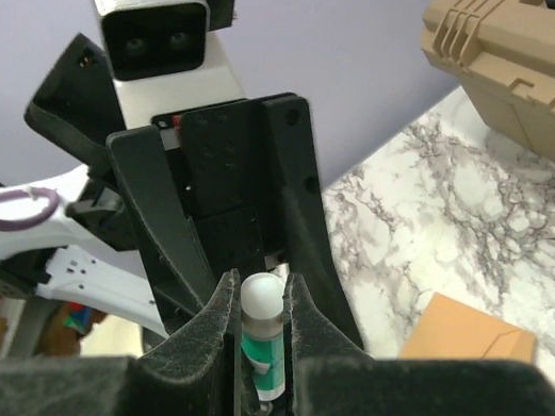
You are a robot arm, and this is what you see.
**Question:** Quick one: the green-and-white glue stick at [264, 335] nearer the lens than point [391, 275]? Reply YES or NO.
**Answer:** YES

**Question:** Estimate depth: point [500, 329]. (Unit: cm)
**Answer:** 44.4 cm

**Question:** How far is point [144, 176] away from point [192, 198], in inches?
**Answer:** 1.2 in

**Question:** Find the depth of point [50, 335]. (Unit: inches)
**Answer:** 100.4 in

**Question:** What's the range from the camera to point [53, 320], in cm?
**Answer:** 266.2 cm

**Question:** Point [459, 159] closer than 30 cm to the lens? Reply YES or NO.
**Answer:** NO

